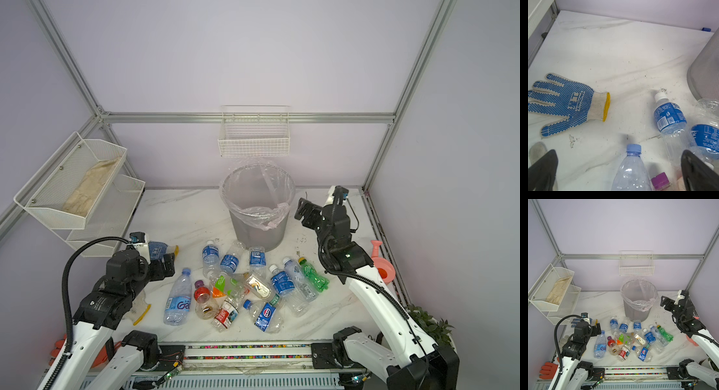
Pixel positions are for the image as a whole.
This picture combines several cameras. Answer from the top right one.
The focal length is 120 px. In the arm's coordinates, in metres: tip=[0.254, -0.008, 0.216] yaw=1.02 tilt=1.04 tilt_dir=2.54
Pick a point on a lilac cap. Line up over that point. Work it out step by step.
Lilac cap: at (634, 148)
Where the gripper would land: (611, 166)
Error right in the picture ≈ 0.043 m
Error up in the picture ≈ 0.029 m
Picture right, in the arm's axes = (cos(yaw), sin(yaw)) = (cos(1.02), sin(1.02)) = (0.523, 0.852)
Picture up, in the arm's axes = (-sin(yaw), cos(yaw)) = (-0.852, 0.523)
Move = error right × picture right + error up × picture up = 0.043 × (0.523, 0.852) + 0.029 × (-0.852, 0.523) = (-0.002, 0.052) m
Target = tip + move = (0.254, -0.008) + (-0.002, 0.052) = (0.252, 0.044) m
Distance to move = √((-0.002)² + 0.052²) = 0.052 m
Lined up before the move (within 0.02 m)? 0.052 ≥ 0.02, so no
